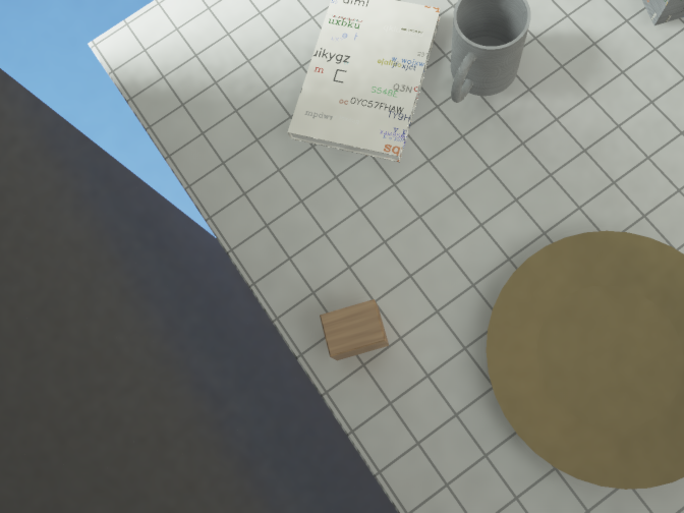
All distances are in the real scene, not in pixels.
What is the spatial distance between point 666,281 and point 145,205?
724mm

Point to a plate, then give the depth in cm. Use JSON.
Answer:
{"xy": [618, 359], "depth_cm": 54.8}

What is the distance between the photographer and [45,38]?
161.1cm

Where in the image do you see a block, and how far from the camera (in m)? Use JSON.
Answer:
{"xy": [353, 330], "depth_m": 0.550}

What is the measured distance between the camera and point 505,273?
0.588m

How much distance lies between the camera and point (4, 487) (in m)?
0.276

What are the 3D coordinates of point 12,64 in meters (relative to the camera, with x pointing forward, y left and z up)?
(1.604, 0.859, 0.502)

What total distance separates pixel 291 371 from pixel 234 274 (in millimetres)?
265

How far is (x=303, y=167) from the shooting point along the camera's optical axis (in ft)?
2.129

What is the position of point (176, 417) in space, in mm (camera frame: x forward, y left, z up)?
(499, 136, -134)

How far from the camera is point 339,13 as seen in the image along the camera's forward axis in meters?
0.672

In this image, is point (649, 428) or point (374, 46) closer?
point (649, 428)

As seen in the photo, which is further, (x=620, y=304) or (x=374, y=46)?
(x=374, y=46)

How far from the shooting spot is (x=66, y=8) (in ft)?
5.333

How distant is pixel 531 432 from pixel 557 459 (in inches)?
1.23

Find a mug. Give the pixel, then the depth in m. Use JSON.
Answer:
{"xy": [489, 32], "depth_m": 0.643}

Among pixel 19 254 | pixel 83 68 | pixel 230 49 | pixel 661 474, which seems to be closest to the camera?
pixel 19 254

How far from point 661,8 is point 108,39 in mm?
628

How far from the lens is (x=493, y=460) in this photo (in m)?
0.547

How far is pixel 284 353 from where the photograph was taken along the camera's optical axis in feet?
3.913
